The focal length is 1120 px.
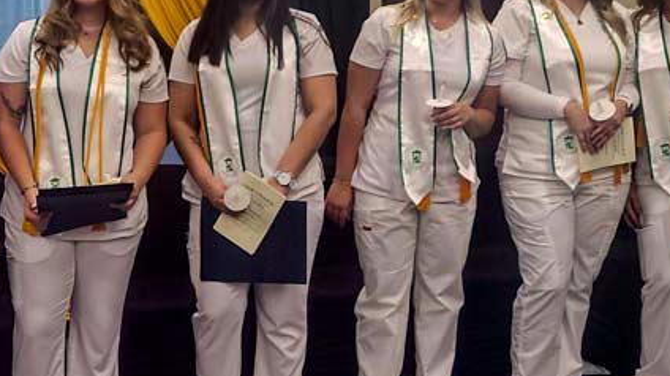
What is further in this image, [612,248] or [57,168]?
[612,248]

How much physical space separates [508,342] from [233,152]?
1.29 meters

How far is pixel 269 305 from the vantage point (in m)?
3.12

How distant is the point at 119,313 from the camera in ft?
9.64

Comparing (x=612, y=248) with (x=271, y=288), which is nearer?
(x=271, y=288)

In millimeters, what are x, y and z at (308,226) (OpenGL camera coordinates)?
(-73, -107, -3096)

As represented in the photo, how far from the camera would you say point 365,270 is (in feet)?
10.9

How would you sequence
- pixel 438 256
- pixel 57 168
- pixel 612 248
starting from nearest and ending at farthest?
pixel 57 168 → pixel 438 256 → pixel 612 248

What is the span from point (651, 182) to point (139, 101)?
1604 millimetres

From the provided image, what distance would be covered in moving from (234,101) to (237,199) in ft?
0.86

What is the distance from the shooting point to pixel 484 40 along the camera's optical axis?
3224 millimetres

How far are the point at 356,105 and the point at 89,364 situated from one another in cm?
106

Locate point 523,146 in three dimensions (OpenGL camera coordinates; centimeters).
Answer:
(56, 12, -340)

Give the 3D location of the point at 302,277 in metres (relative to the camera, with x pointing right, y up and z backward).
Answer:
(-0.09, -0.25, -3.07)

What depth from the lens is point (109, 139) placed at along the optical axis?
282cm

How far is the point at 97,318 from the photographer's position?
289 centimetres

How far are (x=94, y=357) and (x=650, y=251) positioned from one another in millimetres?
1750

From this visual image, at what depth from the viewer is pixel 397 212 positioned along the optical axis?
10.6 ft

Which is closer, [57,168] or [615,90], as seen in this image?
[57,168]

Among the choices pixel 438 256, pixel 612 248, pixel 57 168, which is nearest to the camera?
pixel 57 168

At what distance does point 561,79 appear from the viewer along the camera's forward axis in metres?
3.35

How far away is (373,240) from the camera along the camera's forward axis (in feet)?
10.7

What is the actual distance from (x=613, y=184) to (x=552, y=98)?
1.14ft
